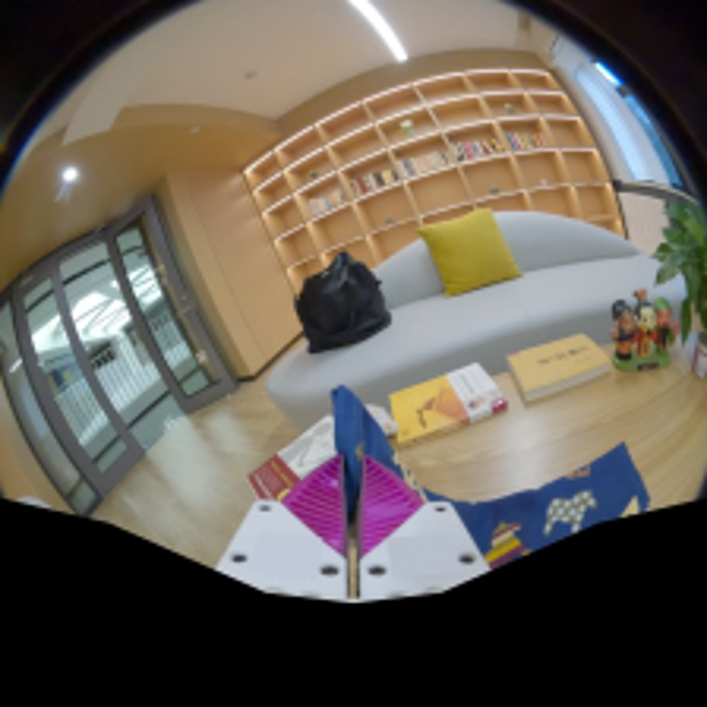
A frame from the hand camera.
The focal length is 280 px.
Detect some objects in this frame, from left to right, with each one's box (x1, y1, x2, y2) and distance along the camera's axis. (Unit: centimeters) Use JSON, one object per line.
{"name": "gray sofa", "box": [268, 211, 685, 429], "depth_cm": 95.4}
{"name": "black bag", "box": [294, 252, 391, 354], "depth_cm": 106.3}
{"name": "yellow book", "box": [388, 363, 508, 445], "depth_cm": 47.0}
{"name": "yellow pillow", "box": [417, 208, 521, 297], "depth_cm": 115.1}
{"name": "yellow book", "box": [508, 335, 612, 401], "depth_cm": 41.6}

